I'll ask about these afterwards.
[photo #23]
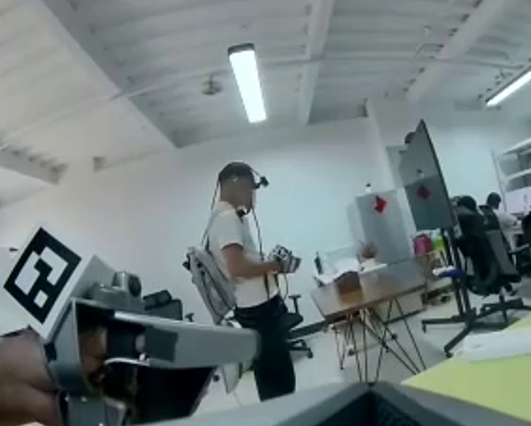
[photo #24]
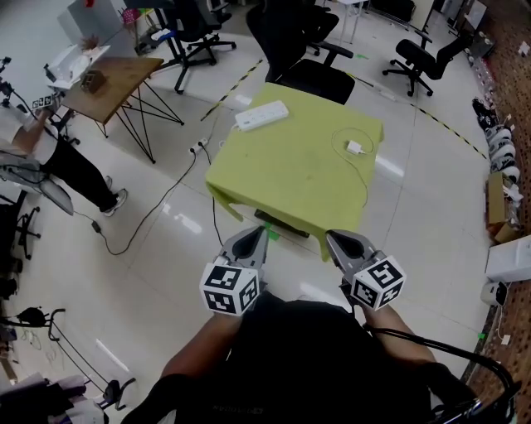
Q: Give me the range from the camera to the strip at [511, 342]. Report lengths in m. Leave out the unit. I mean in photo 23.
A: 0.42
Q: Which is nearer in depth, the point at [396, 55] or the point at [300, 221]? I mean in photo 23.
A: point at [396, 55]
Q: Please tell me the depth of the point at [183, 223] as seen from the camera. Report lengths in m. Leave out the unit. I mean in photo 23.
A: 3.68
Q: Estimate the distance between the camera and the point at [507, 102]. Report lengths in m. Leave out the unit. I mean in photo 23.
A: 3.37
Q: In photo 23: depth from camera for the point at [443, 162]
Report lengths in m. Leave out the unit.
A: 3.41
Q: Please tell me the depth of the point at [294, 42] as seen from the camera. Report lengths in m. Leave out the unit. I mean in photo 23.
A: 2.47
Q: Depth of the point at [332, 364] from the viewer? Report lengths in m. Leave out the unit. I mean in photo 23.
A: 2.32
